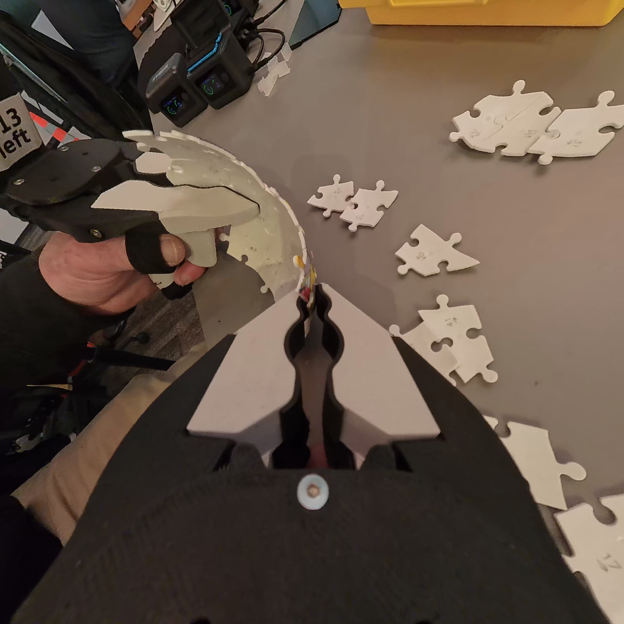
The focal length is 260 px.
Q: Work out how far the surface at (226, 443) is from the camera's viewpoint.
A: 62 mm
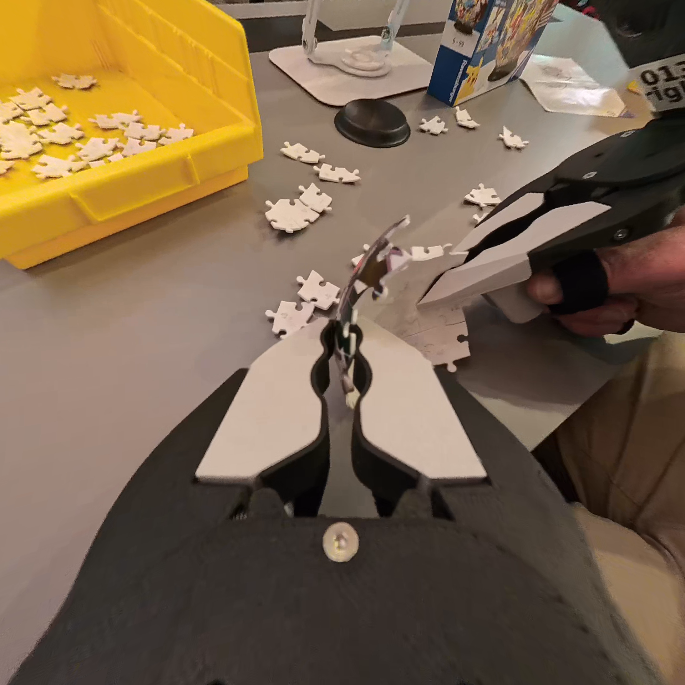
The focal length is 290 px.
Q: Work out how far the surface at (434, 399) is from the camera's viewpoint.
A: 82 mm
